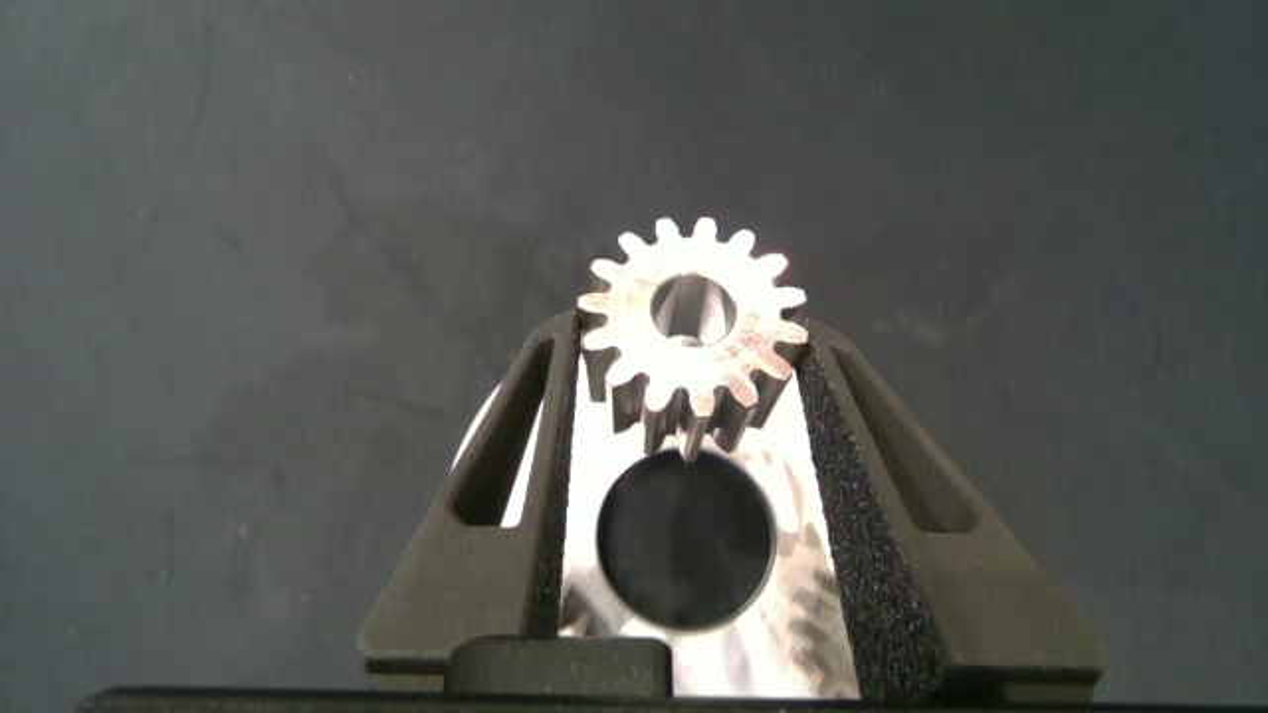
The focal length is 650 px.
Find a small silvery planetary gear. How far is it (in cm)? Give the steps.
Pixel: (688, 377)
Endpoints: (581, 343), (804, 332)
Size in pixels = sqrt((804 - 581)^2 + (343 - 332)^2) = 223 px
Actual size ≈ 3.8 cm
Distance from the camera = focal length * actual size / size in pixels = 650 * 3.8 / 223 = 11.1 cm
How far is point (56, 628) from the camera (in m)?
0.181
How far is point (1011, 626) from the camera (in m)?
0.067
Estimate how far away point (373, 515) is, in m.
0.189
